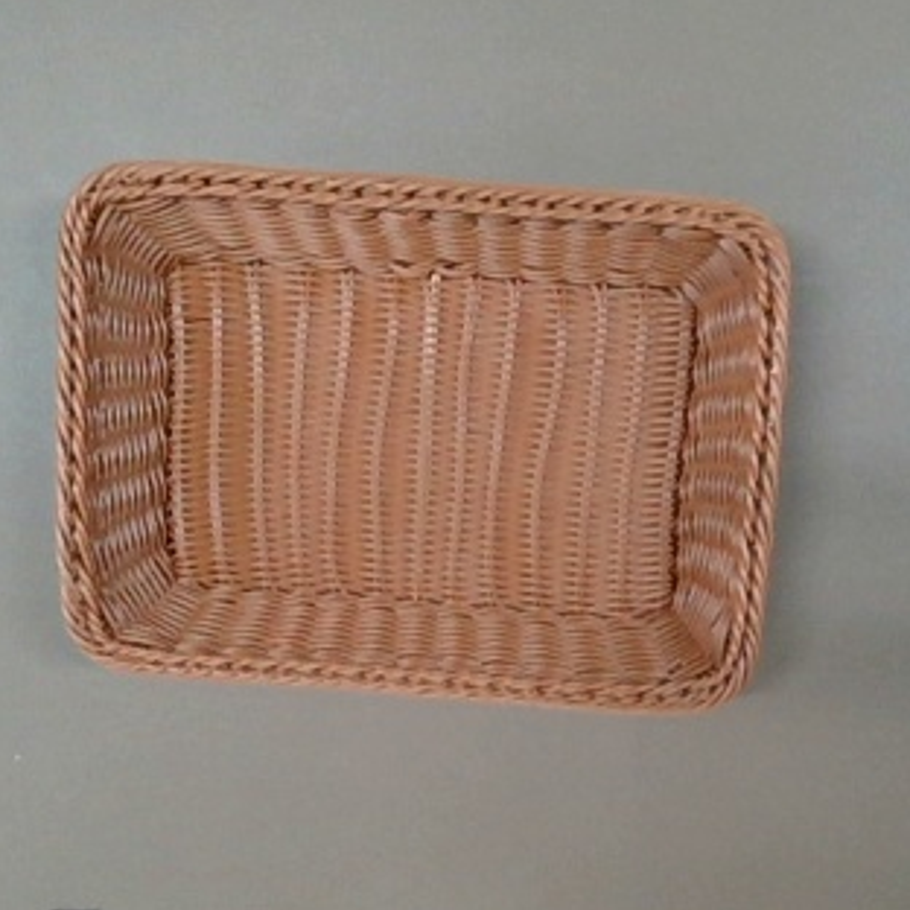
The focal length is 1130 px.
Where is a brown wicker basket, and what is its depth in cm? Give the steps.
Pixel: (406, 436)
Edges: (59, 412), (777, 461)
Size in pixels = sqrt((777 - 59)^2 + (461 - 412)^2) = 720 px
Actual size ≈ 34.6 cm
Distance from the camera = focal length * actual size / size in pixels = 1130 * 34.6 / 720 = 54.3 cm
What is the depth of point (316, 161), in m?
0.581
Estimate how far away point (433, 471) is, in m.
0.602
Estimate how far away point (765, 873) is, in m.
0.632
